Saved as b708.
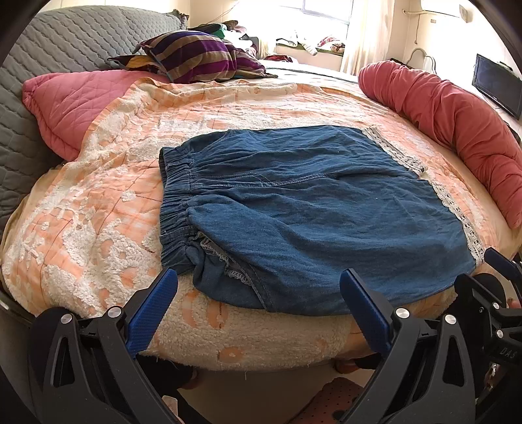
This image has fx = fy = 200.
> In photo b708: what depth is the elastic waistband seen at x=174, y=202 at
Its depth is about 20.1 cm.
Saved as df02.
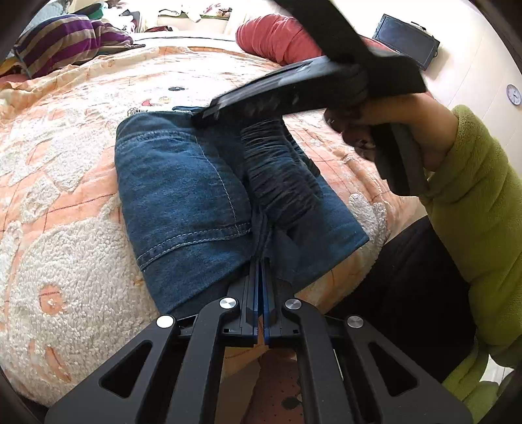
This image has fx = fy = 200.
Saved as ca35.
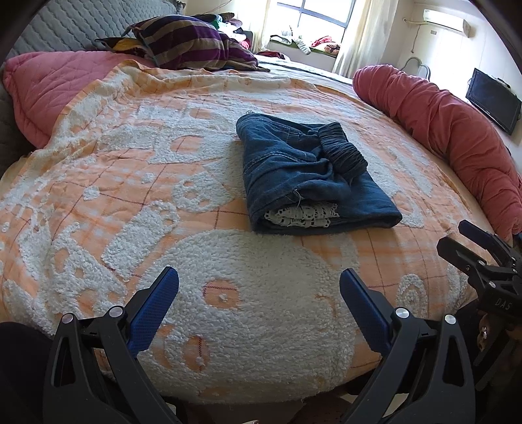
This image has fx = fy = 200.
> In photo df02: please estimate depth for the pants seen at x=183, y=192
Maybe 11.2 cm.
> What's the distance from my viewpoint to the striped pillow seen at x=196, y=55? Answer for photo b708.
The striped pillow seen at x=196, y=55 sits about 52.2 cm away.
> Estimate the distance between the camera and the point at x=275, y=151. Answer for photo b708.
Looks like 28.8 cm.
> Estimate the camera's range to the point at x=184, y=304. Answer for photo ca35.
Its depth is about 12.3 cm.
